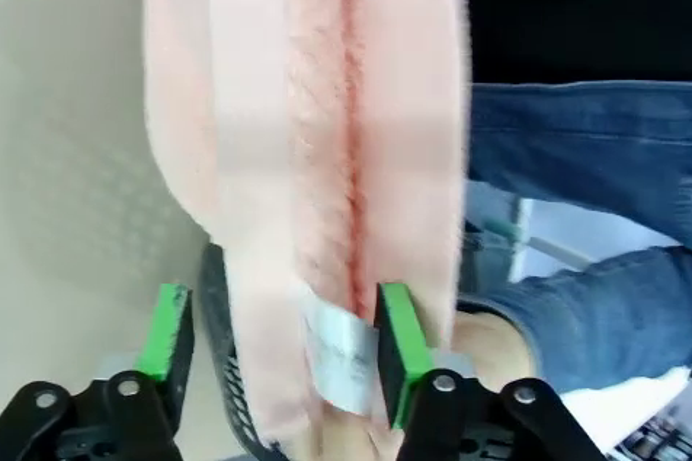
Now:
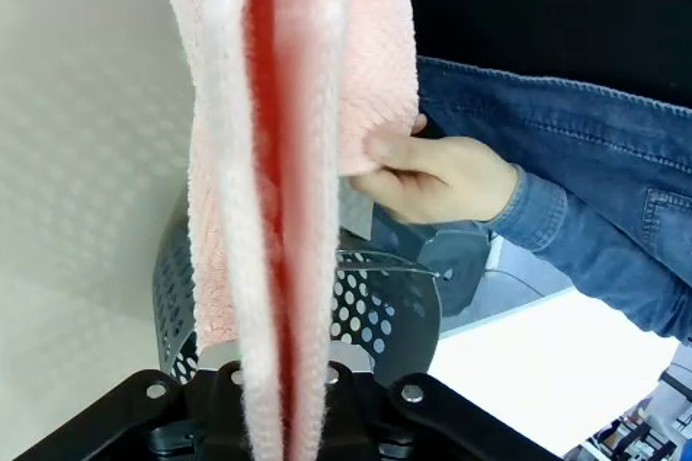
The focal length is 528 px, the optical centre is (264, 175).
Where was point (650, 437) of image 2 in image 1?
[681, 442]
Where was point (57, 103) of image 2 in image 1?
[100, 124]
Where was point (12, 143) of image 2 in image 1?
[57, 163]
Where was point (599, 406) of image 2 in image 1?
[630, 408]
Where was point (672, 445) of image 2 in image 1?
out of view
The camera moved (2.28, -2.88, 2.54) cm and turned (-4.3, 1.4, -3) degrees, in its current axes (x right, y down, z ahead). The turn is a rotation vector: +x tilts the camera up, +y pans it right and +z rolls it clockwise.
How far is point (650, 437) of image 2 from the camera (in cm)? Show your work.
In image 1: (681, 442)
Lens distortion: too large to triangulate
Estimated depth ≈ 278.8 cm
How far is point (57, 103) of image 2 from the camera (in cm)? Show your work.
In image 1: (100, 124)
Lens distortion: too large to triangulate
Estimated depth ≈ 45.1 cm
